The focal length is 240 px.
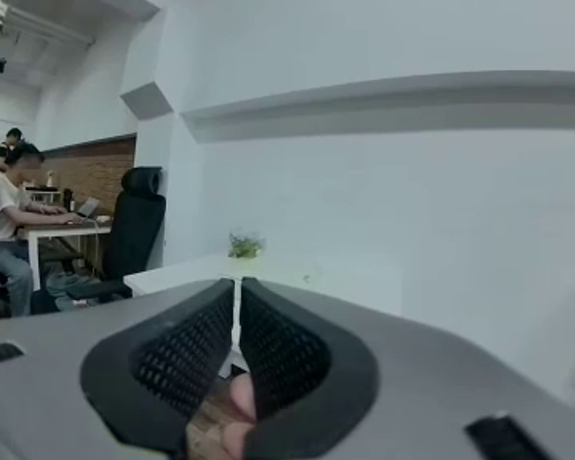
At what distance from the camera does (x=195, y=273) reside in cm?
86.7

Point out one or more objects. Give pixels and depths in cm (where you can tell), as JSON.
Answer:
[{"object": "table", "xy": [210, 273]}, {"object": "plant", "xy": [245, 246], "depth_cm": 110.2}]

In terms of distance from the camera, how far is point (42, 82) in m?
2.873

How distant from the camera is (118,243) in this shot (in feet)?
3.818

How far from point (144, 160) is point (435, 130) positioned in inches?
58.99

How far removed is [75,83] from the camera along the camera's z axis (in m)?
2.024

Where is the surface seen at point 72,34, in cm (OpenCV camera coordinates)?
(-269.7, -232.7, 161.0)

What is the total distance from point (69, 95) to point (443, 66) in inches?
159.86

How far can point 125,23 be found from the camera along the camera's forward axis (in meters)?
1.451

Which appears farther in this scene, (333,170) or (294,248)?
(294,248)

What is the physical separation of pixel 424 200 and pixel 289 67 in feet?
2.381

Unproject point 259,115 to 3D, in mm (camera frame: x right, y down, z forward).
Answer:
(-128, -558, 1089)

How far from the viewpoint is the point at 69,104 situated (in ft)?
6.975

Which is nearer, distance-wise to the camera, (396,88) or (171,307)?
(171,307)

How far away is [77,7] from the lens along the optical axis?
140.2 centimetres

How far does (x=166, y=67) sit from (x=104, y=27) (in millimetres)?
2191

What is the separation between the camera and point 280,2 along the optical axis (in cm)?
77.3

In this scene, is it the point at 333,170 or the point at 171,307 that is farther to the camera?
the point at 333,170
